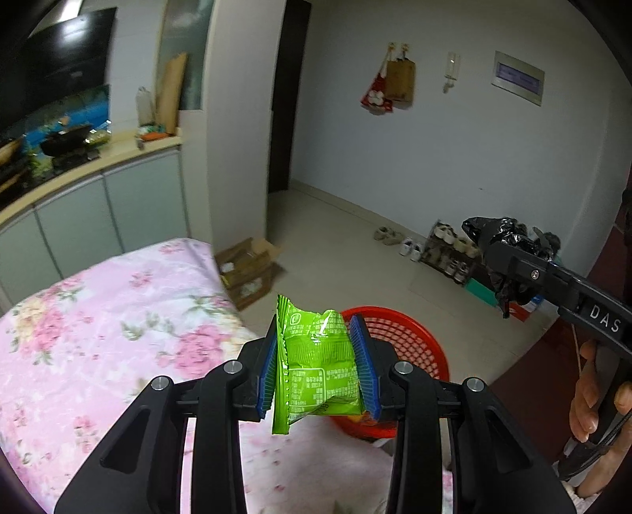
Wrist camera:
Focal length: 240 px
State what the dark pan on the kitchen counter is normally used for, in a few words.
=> Cooking food
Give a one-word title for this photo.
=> Grasping
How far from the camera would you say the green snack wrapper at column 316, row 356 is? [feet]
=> 0.3 feet
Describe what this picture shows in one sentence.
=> A black gripper with blue pads holds a shiny green packet above a table with a pink floral cover, with a red basket, shoes and a kitchen counter in the room beyond.
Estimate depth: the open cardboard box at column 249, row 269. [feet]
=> 3.5 feet
